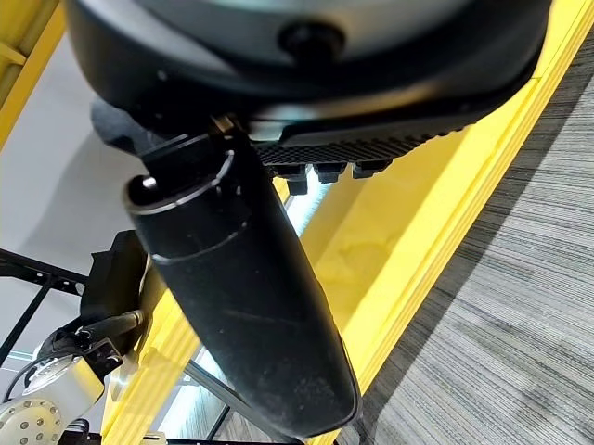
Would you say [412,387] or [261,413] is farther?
[412,387]

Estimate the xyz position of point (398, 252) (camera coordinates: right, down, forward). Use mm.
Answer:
(199, 43, 545)

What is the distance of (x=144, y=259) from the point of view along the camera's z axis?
0.505 metres

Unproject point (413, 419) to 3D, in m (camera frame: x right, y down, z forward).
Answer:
(0.245, 0.398, 0.586)

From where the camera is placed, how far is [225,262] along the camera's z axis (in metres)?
0.061

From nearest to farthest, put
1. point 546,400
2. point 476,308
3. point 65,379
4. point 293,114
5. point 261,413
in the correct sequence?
point 293,114, point 261,413, point 65,379, point 546,400, point 476,308

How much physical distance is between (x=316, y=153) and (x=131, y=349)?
47.3cm

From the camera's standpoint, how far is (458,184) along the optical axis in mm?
512

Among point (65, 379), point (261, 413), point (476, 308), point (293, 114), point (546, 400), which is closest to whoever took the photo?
point (293, 114)

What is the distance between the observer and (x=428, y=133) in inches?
2.68

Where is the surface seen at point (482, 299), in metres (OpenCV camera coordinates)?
(0.382, 0.144, 0.576)

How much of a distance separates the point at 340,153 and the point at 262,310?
4.7 cm

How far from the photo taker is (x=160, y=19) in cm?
4.1

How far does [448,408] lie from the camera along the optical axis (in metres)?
0.547

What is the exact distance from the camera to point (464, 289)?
608mm

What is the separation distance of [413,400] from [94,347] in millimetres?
607

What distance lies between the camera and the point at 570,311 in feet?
1.531

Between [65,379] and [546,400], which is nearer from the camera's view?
[65,379]

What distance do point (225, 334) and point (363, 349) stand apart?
1.691 feet

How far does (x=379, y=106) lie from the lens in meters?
0.056

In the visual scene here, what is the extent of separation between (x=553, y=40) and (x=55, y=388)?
0.891 m

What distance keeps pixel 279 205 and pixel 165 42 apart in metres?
0.037

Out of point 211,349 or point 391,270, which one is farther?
point 391,270
